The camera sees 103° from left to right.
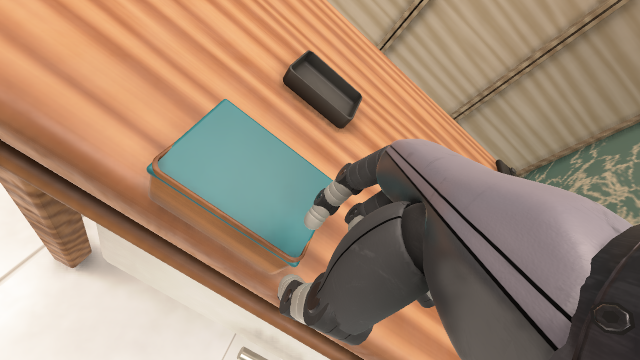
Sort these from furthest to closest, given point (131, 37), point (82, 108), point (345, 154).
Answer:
1. point (345, 154)
2. point (131, 37)
3. point (82, 108)

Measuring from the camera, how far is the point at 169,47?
296 mm

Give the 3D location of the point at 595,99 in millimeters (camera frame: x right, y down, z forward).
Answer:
(1102, -322, 1019)

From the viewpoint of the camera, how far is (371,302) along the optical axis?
79 millimetres

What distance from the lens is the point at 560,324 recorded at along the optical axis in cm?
3.8

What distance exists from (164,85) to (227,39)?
0.14m

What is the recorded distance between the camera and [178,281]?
1.047 ft

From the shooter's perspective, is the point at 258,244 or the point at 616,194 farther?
the point at 616,194

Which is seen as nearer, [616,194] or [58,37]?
[58,37]

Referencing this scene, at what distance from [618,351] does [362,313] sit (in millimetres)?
60

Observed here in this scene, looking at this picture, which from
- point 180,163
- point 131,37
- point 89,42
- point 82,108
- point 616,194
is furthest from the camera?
point 616,194

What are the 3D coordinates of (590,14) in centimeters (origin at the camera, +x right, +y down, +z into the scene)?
(90.9, -55.6, 85.6)

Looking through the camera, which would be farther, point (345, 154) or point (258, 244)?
point (345, 154)

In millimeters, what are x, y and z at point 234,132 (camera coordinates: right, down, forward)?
(-72, -40, 214)

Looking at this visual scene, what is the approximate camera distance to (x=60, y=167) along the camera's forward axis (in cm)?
20.5

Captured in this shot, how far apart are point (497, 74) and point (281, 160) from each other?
1224mm

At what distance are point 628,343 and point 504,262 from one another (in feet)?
0.06

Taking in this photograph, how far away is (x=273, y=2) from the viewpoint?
492mm

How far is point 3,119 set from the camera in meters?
0.19

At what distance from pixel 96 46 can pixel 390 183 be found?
313mm

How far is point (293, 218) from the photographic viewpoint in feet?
0.69

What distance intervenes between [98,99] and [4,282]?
79.1 cm

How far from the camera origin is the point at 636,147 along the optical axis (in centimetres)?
96.1
